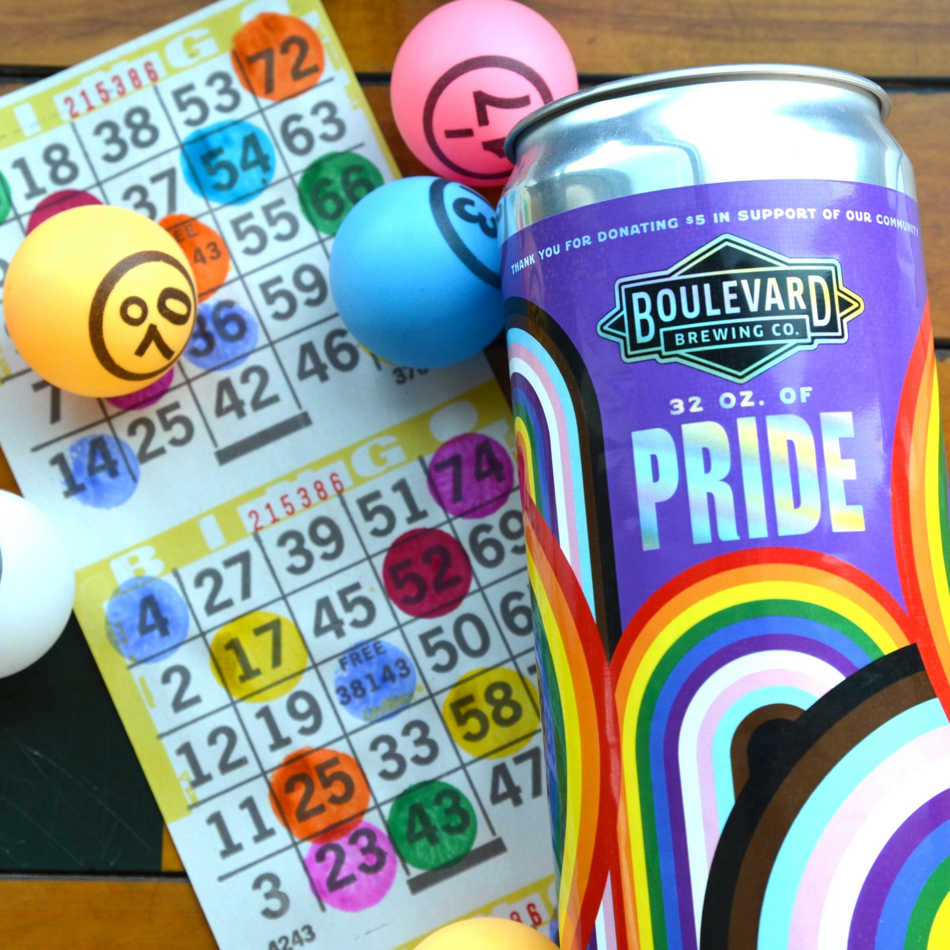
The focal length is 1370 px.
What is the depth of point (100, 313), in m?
0.27
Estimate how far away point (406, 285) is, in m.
0.26
